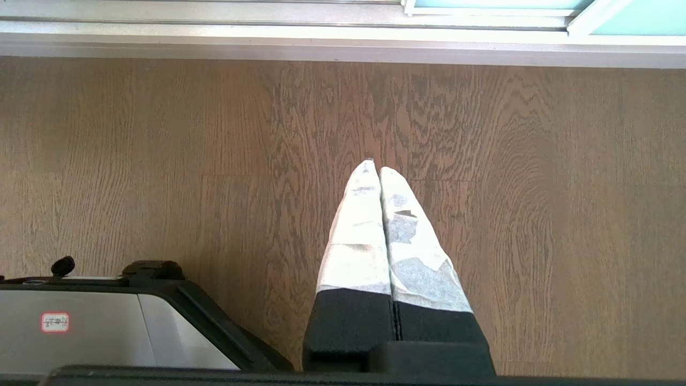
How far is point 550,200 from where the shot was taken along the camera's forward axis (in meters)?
0.626

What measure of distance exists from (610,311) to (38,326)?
85.7cm

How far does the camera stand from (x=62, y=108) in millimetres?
646

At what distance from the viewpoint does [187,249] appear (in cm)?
62.8

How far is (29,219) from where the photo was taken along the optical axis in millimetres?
636

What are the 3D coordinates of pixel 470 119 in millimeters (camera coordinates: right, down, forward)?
(229, -134, 631)

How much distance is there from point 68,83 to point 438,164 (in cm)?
71.3

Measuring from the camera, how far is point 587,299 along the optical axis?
62.2cm

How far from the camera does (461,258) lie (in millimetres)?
621

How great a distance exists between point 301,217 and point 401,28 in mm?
370

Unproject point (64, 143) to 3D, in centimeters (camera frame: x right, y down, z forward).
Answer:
(-52.9, -9.1, 64.3)

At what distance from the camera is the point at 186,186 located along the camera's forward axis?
2.083ft

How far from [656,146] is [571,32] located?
0.282 meters

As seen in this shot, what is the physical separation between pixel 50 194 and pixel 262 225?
407 millimetres

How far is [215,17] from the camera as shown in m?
0.580

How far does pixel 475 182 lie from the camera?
62.6cm

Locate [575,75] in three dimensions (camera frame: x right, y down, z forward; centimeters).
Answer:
(42.6, -21.6, 63.2)

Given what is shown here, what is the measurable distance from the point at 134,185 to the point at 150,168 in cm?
4.4
